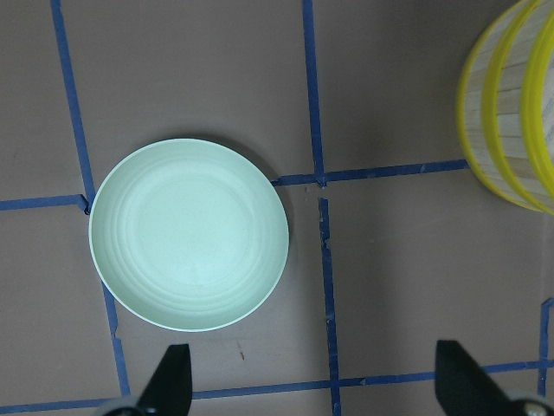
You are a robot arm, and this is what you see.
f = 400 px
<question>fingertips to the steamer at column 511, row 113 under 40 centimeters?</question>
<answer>Yes.</answer>
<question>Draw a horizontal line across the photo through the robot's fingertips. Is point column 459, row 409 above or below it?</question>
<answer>Below.</answer>
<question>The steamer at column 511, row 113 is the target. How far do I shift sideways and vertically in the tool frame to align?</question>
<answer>Right 0.167 meters / up 0.114 meters.</answer>
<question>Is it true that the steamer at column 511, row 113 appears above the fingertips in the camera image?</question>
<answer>Yes.</answer>
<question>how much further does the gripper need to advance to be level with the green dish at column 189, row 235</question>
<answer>Roughly 0.269 meters.</answer>
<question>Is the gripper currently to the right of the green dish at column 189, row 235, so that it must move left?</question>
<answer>Yes.</answer>
